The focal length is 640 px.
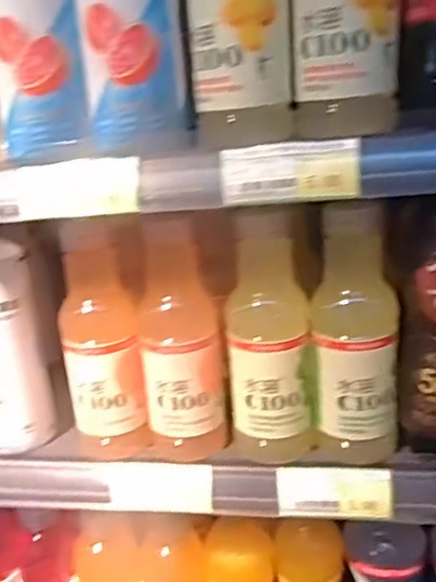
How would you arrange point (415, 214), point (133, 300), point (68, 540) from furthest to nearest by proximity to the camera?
1. point (68, 540)
2. point (133, 300)
3. point (415, 214)

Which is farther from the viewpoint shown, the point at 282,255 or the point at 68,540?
the point at 68,540

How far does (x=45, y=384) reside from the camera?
0.561 m

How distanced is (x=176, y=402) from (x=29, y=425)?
14.6 cm

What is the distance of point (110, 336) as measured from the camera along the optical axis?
20.43 inches

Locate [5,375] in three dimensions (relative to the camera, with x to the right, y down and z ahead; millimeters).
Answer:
(-184, 74, 532)

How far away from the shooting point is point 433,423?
489mm

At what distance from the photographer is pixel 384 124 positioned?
17.27 inches

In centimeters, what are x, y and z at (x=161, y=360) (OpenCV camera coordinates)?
(-4.7, 5.7, 50.5)

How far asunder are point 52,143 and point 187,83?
0.333 feet

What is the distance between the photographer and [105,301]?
513 mm

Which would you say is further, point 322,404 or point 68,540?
point 68,540

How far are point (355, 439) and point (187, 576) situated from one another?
23.7 cm

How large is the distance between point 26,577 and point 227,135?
1.588 ft

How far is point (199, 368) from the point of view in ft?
1.659

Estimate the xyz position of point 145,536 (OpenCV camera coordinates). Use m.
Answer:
(-0.073, 0.243, 0.614)

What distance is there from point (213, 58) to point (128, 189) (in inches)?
3.88

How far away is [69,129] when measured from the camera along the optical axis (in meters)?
0.432

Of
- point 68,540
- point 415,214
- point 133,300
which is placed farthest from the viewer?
point 68,540

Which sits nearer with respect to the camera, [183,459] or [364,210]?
[364,210]

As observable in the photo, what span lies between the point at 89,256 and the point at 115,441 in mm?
173

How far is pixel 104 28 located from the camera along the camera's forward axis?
1.335 feet

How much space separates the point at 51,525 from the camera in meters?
0.620
